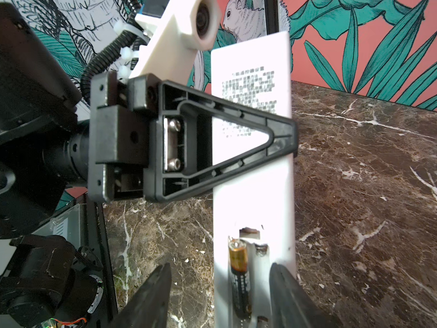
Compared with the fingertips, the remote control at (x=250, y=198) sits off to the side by 2.0 cm right.
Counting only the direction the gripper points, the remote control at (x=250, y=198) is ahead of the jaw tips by 2.6 cm.
